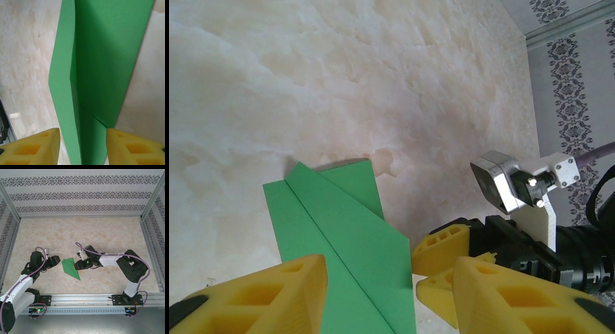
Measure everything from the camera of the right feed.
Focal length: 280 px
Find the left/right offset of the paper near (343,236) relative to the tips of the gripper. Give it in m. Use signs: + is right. -0.033
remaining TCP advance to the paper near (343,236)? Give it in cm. 8.8
